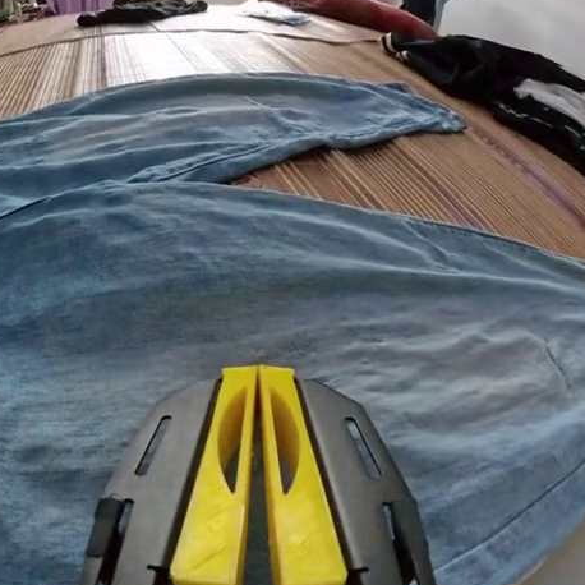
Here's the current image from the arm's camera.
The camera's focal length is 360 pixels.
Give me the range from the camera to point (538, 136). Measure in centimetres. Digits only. 100.0
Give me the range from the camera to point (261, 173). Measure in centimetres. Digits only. 48.1
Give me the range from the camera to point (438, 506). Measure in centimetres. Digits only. 23.2
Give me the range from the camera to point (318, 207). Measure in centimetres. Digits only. 40.0
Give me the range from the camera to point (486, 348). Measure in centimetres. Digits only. 35.0
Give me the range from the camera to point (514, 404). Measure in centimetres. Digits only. 31.3
